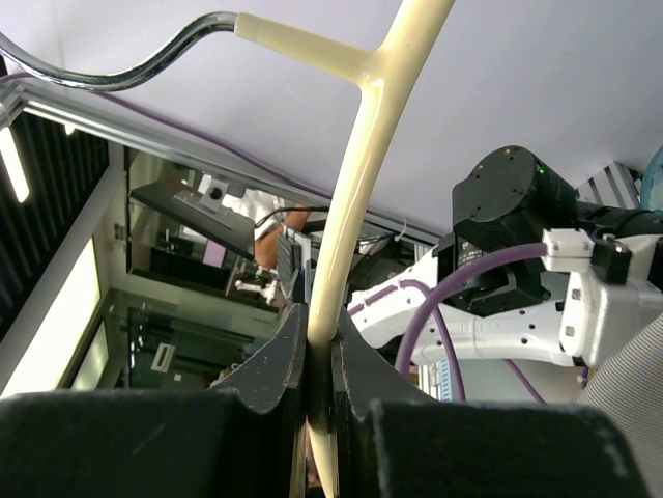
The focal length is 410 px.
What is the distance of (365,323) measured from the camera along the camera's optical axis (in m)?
0.491

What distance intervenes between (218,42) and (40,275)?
13.608ft

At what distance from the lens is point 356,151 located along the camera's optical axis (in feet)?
0.283

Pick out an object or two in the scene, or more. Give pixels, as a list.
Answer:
- hanger (357, 176)

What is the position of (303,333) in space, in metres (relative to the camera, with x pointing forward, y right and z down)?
(0.107, -0.008, 0.021)

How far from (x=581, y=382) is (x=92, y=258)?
16.550ft

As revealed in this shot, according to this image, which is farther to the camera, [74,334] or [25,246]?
[74,334]

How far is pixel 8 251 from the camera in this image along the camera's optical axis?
10.780ft

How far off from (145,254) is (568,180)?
16.862 ft

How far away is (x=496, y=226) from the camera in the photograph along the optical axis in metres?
0.261

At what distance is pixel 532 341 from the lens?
0.467 metres

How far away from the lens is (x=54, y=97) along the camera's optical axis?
2.120ft

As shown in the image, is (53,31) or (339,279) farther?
(53,31)

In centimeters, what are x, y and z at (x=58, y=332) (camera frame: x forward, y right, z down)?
(418.5, -284.5, 83.4)

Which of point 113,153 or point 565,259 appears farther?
point 113,153

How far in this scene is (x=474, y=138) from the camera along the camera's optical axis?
0.630 meters

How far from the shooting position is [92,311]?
191.45 inches

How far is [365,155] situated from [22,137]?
3876 mm
